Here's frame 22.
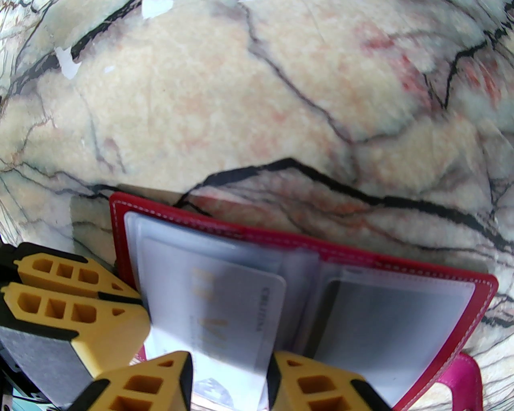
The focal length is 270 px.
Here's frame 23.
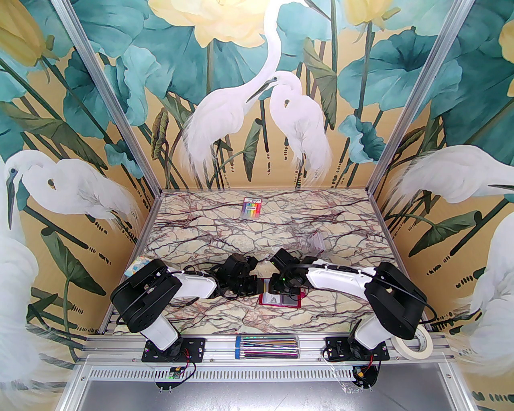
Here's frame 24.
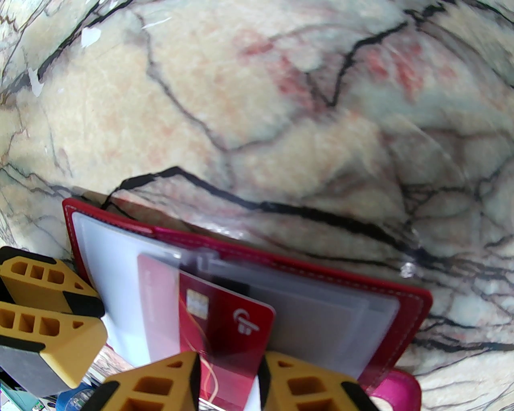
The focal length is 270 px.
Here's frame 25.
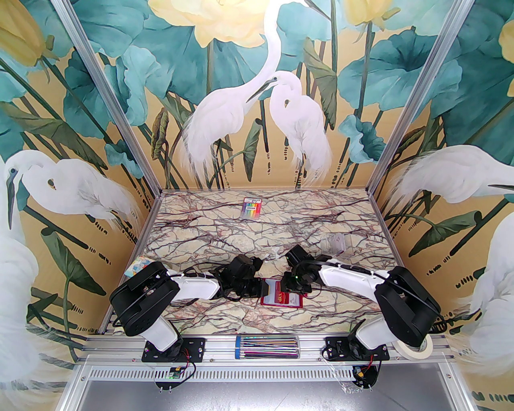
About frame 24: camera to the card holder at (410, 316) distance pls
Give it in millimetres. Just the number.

67

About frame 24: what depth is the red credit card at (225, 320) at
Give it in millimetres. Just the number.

85

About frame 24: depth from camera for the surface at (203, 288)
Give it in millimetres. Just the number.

86

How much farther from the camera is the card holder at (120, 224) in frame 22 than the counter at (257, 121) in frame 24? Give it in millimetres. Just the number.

28

